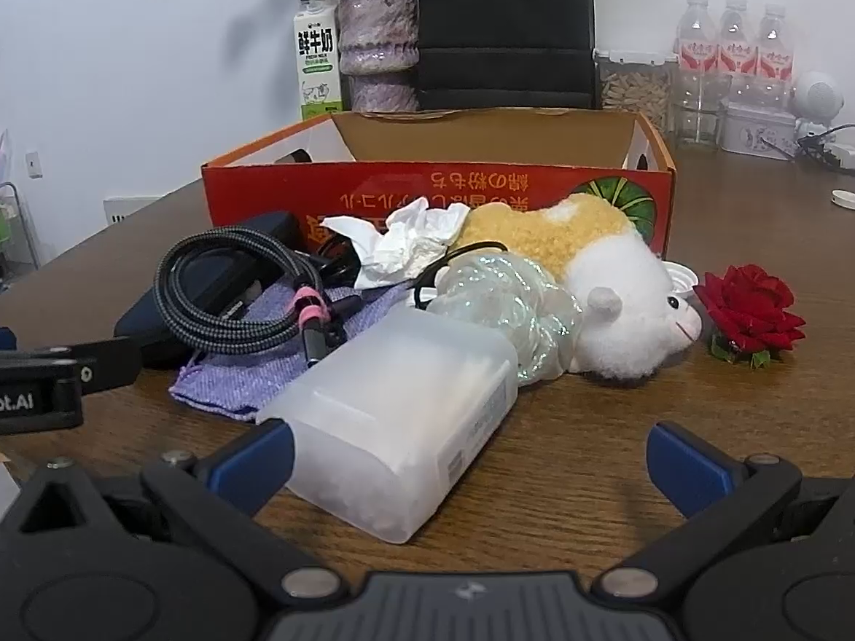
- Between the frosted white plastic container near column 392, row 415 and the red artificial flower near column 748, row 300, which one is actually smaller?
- the red artificial flower
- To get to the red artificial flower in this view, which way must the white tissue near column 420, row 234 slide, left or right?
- right
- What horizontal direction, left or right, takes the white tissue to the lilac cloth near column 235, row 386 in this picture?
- left
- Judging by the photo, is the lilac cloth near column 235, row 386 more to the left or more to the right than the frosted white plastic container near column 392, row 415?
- left
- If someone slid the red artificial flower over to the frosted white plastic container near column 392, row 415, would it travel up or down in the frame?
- down
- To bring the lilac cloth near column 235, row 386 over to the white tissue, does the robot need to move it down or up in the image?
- up
